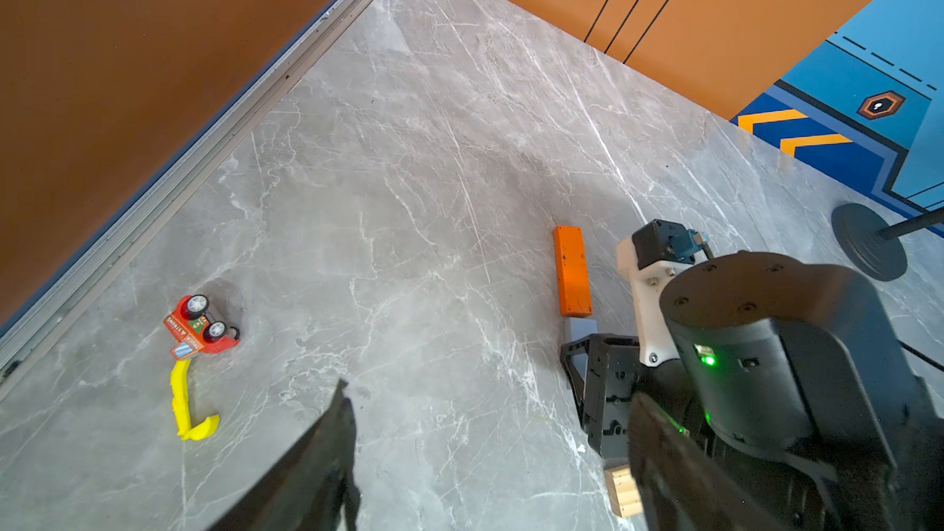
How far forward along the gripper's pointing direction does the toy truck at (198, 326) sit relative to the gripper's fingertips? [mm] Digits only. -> 126
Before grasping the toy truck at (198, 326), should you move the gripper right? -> No
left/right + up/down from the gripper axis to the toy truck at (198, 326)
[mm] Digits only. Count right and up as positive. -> (-207, -89)
